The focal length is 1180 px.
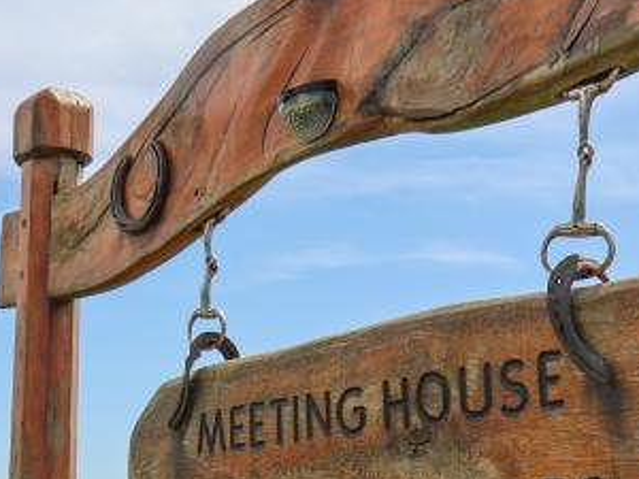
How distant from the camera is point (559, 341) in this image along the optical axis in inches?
85.9

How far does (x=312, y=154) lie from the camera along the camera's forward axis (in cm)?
283

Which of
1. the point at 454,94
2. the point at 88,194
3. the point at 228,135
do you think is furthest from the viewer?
the point at 88,194

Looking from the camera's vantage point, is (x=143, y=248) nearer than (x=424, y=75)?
No

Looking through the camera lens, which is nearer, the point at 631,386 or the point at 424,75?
the point at 631,386

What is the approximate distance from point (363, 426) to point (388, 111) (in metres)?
0.68

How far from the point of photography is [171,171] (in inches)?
131

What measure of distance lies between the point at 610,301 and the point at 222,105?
136 cm

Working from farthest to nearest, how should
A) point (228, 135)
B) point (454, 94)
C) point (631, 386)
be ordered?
point (228, 135)
point (454, 94)
point (631, 386)

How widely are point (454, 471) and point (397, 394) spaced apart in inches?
8.5

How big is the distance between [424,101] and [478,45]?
169mm

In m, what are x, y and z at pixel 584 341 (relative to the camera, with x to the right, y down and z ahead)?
(0.47, 0.18, 2.14)

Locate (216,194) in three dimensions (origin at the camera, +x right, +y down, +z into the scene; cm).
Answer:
(-27, -12, 310)

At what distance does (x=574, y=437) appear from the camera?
2134 millimetres

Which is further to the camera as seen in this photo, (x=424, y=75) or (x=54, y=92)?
(x=54, y=92)

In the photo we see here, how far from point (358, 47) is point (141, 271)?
108 cm

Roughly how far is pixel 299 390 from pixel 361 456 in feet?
0.85

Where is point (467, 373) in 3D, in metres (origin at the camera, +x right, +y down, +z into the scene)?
(0.29, 0.26, 2.32)

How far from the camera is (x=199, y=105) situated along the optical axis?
324 cm

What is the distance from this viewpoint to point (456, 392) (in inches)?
91.8

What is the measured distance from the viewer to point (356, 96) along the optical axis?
268 cm

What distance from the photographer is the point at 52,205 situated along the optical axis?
3.78 meters

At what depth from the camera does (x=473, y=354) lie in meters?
2.31
